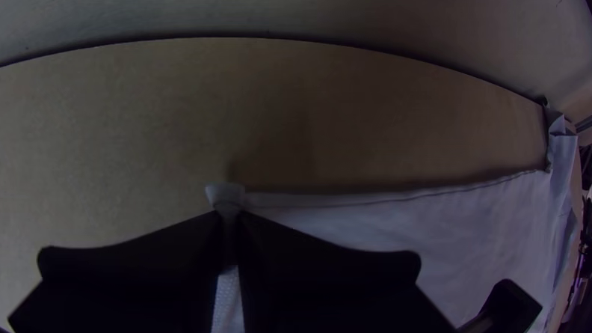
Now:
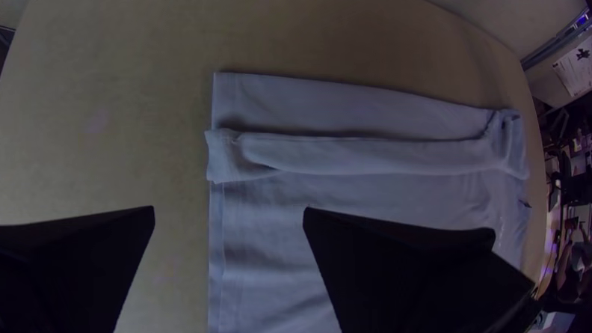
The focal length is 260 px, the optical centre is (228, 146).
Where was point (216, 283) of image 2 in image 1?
out of view
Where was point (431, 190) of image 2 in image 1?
out of view
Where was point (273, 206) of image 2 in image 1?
out of view
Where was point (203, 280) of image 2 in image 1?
out of view
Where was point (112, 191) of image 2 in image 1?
out of view
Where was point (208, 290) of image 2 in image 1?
out of view
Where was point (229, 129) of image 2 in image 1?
out of view
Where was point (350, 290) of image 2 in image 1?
on the gripper
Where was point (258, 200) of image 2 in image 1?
out of view
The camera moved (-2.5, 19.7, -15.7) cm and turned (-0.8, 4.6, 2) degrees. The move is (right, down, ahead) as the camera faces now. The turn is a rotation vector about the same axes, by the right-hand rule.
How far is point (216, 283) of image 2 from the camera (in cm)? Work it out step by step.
Match in image 1: out of view, so can't triangulate
Depth ≈ 20.6 cm
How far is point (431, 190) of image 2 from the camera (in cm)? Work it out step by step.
Match in image 1: out of view, so can't triangulate
Depth ≈ 23.8 cm
